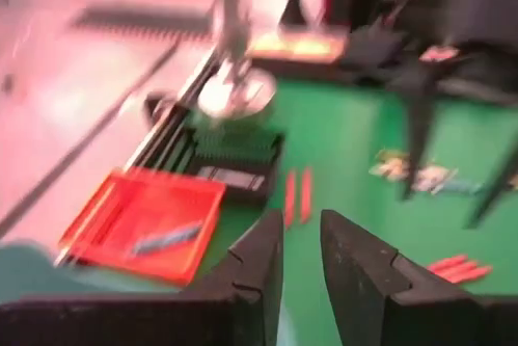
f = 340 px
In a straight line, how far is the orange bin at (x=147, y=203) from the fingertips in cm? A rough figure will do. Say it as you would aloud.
thirty-eight centimetres
